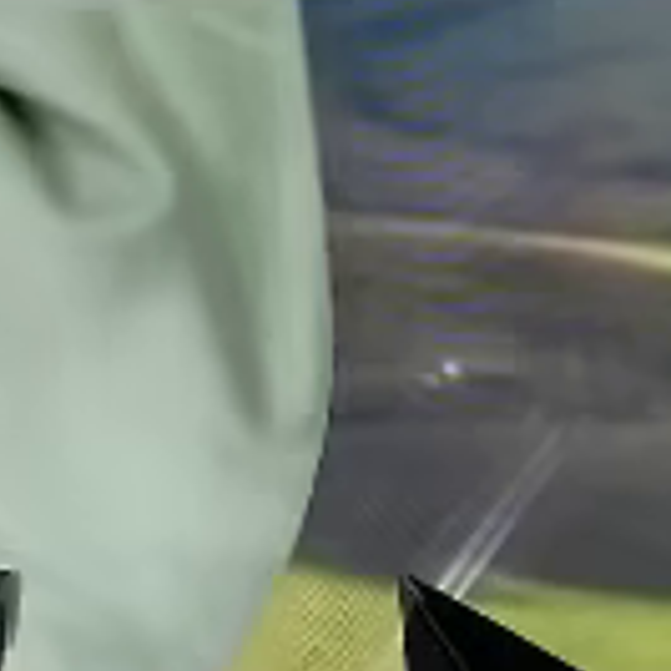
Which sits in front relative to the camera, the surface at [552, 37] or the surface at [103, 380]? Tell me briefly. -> Pretty sure it's the surface at [552, 37].
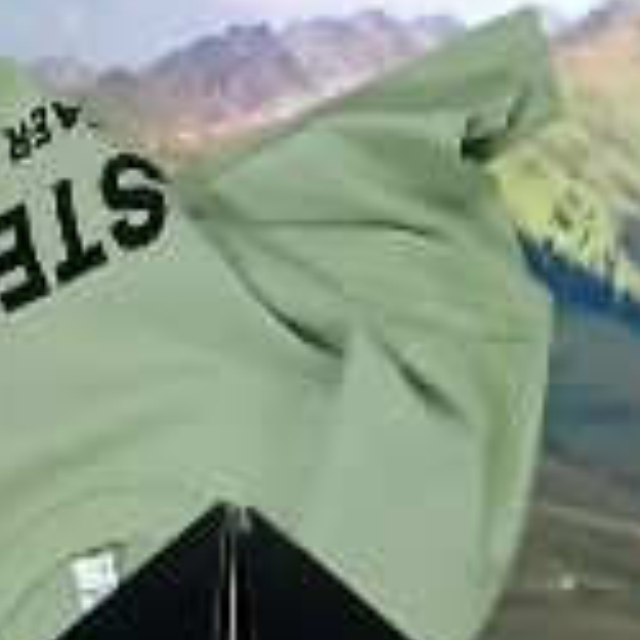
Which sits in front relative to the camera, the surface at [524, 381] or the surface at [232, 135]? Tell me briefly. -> Pretty sure it's the surface at [524, 381].
